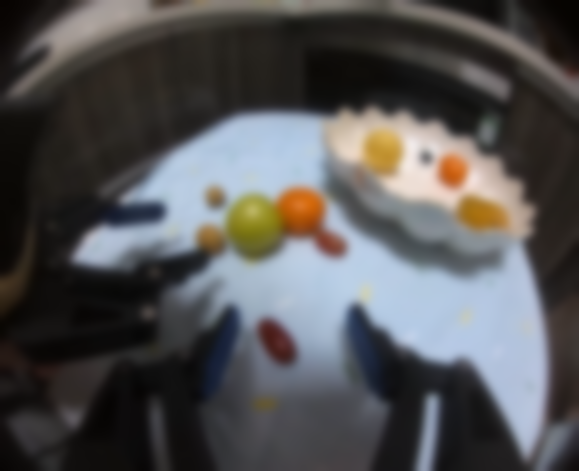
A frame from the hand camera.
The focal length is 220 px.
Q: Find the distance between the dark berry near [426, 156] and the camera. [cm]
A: 29.0 cm
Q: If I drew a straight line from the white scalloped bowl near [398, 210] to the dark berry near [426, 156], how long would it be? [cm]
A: 22.1 cm
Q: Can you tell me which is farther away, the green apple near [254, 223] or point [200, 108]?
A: point [200, 108]
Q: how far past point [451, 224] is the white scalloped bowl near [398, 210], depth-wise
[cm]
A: 3.0 cm
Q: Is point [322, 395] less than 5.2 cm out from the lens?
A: nope
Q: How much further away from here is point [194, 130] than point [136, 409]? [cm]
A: 45.4 cm
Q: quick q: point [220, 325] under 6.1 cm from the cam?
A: nope
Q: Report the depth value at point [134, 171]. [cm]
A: 44.2 cm
